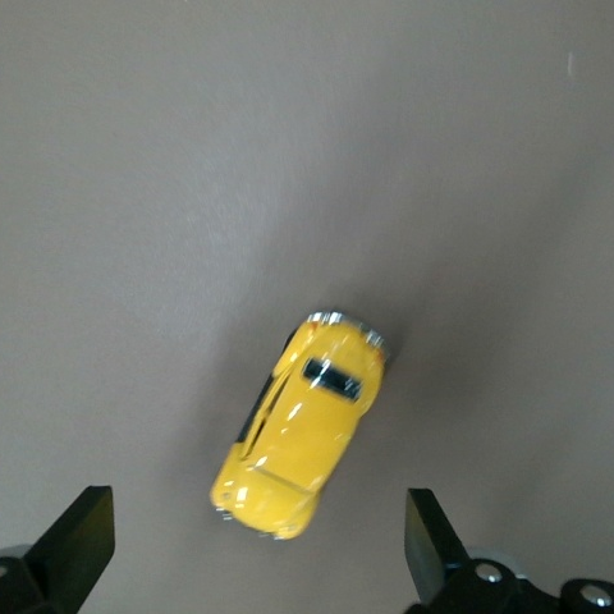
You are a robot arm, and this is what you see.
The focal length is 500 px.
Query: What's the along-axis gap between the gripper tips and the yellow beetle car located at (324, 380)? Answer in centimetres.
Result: About 5.0 cm.
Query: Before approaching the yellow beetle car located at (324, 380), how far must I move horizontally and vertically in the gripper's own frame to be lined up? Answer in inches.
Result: To line the gripper up with the yellow beetle car located at (324, 380) in its own frame, it should move 0.9 in to the right and 1.1 in up.
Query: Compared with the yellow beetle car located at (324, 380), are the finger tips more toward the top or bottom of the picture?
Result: The finger tips are closer to the bottom edge than the yellow beetle car located at (324, 380).
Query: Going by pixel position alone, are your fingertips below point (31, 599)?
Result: No.
